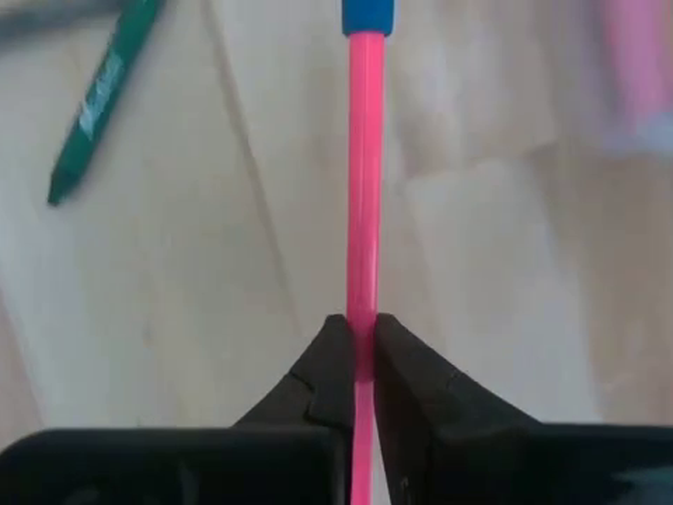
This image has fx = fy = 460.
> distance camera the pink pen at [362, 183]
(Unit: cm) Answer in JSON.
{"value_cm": 9.4}
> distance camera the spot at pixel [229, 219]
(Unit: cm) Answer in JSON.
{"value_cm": 14.1}
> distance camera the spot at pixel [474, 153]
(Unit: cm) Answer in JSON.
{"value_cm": 13.9}
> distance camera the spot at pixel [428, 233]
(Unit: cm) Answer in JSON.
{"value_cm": 14.2}
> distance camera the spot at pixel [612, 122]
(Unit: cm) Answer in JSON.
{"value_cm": 13.8}
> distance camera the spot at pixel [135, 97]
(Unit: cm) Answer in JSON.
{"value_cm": 13.5}
